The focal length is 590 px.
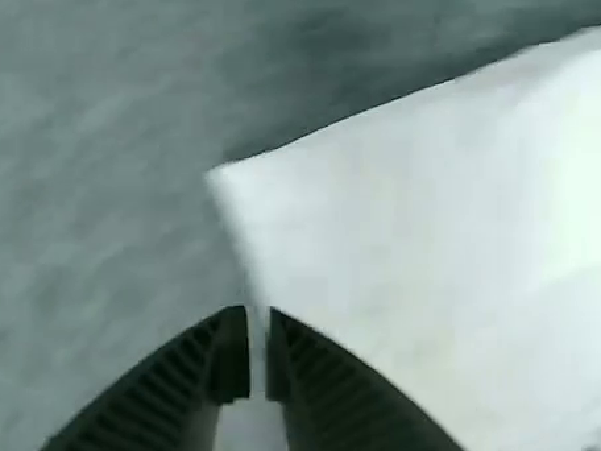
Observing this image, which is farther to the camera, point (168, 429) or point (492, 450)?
point (492, 450)

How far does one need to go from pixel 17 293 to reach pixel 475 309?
0.19m

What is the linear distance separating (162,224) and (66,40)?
0.298 feet

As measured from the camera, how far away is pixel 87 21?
0.26 metres

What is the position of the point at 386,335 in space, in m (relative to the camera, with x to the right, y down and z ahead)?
(0.036, 0.045, 0.247)

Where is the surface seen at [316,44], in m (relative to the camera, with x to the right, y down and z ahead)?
(0.007, -0.077, 0.251)

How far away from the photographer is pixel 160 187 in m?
0.25

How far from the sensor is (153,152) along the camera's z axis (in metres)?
0.25

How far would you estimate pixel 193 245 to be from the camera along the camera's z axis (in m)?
0.25

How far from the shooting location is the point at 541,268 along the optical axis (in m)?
0.24

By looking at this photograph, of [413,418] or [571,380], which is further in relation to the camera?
[571,380]

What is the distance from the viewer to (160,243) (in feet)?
0.83

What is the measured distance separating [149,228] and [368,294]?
0.318 ft

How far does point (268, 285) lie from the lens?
0.820 feet

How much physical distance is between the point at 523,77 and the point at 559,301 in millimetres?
92

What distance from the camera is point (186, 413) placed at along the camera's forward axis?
98 mm

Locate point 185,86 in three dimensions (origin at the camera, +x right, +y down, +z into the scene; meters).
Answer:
(-0.050, -0.060, 0.254)

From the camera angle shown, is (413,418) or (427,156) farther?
(427,156)

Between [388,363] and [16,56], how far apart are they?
20.7cm

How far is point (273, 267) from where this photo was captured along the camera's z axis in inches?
9.84

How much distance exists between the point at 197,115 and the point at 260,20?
0.05 m
